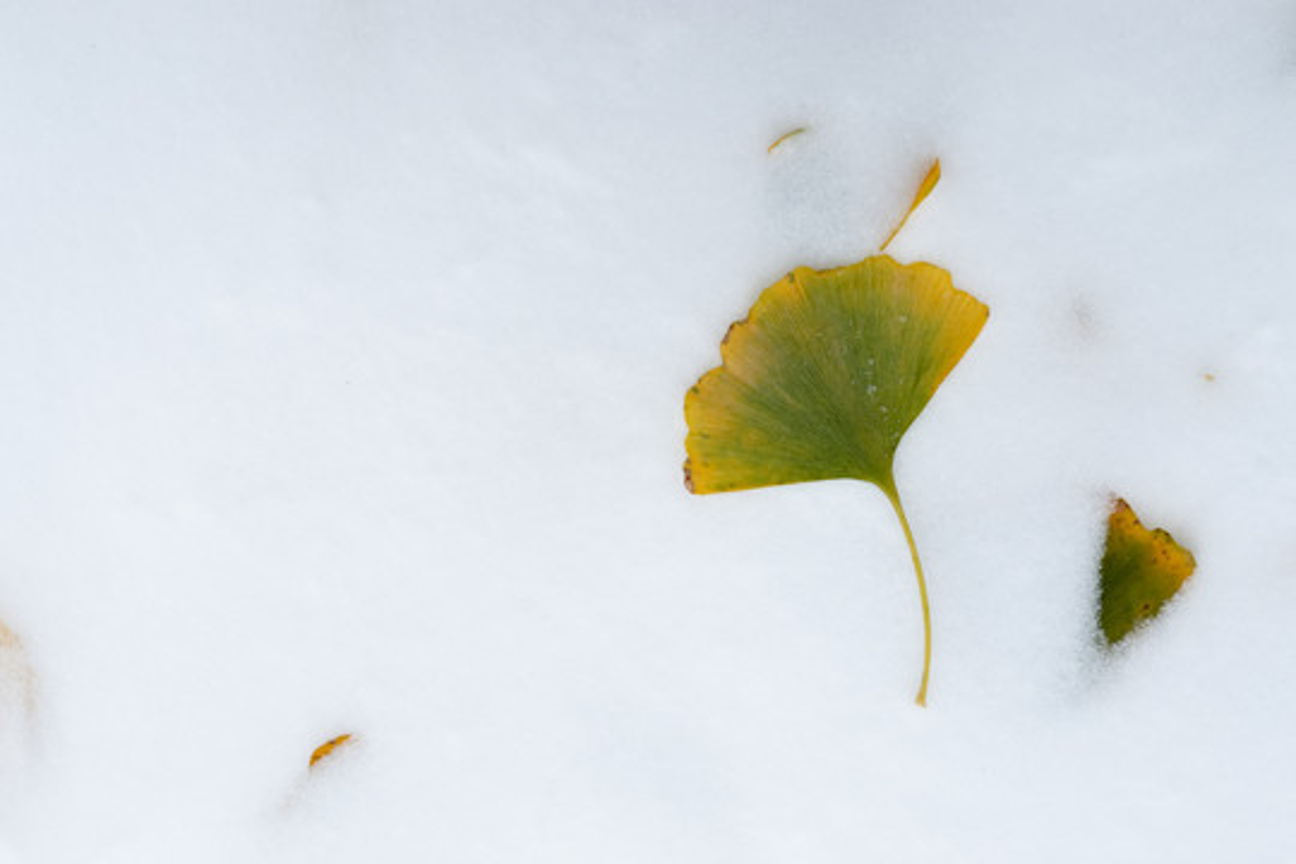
To pick up the green ginkgo leaf located at (x=829, y=385), how wide is it across? Roughly is fine. 65 mm.
What is the longest dimension of the leaf stem located at (x=922, y=591)? Roughly is fine. 42 mm.
Looking at the picture, what's the actual width of the small leaf fragment located at (x=1136, y=572)? Roughly is fine. 16 mm.
